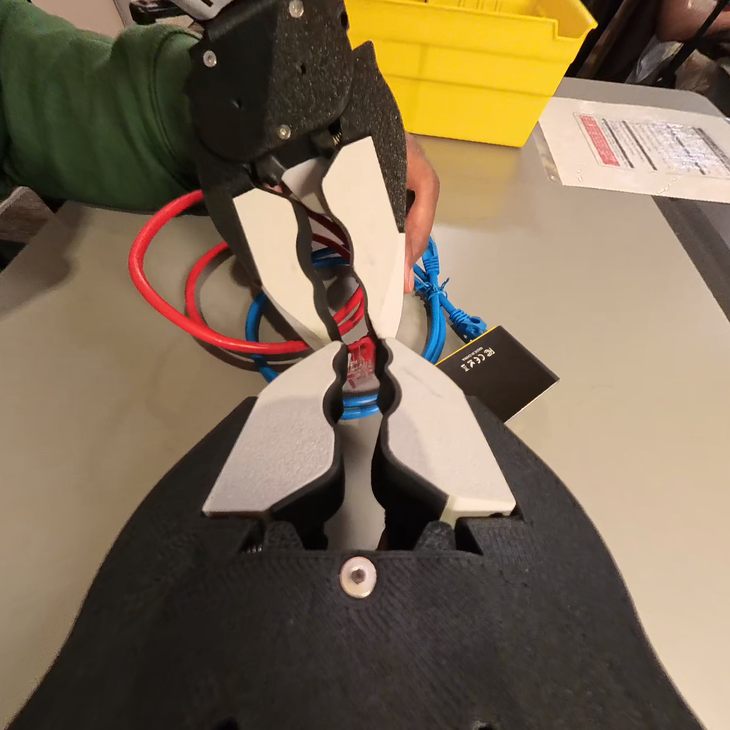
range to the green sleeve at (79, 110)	22.0 centimetres
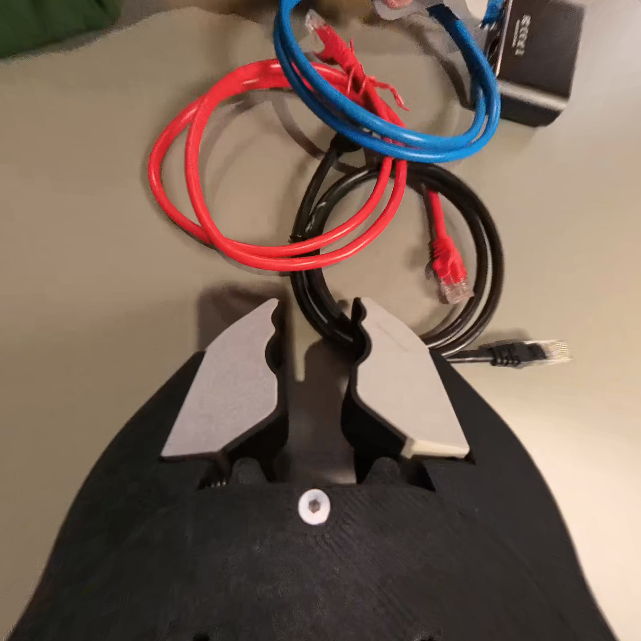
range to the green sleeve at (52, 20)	15.9 centimetres
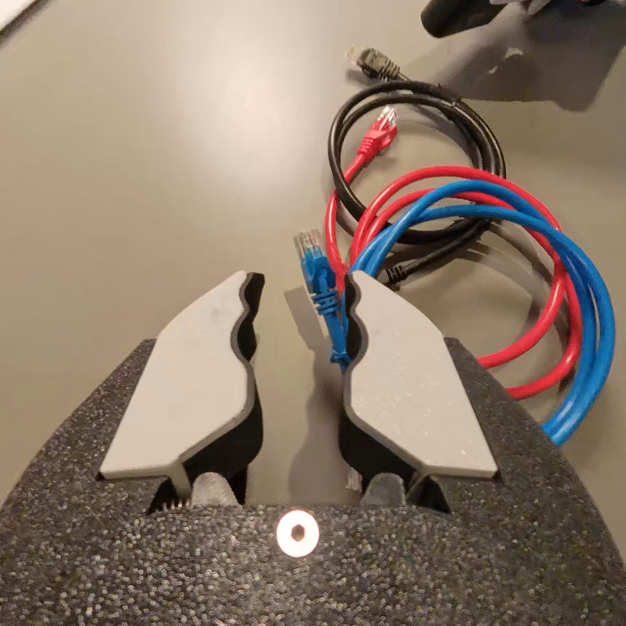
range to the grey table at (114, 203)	19.8 centimetres
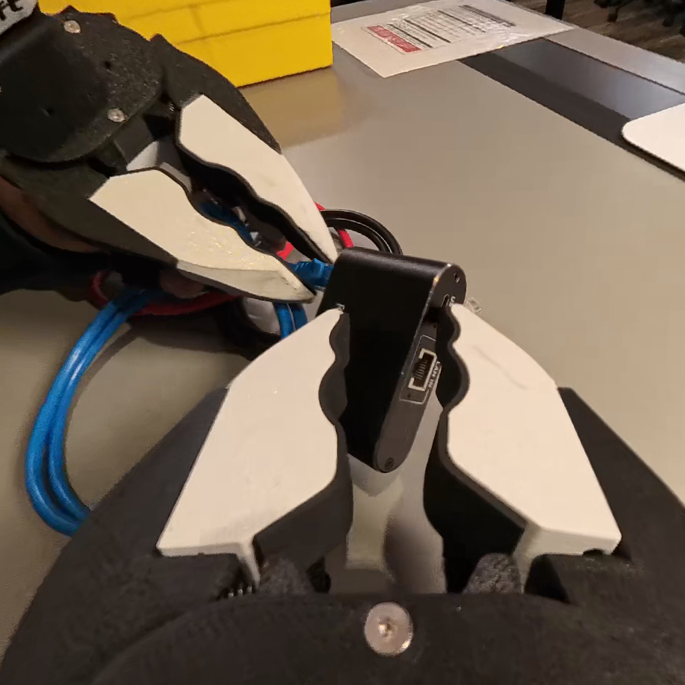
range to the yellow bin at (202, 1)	41.4 centimetres
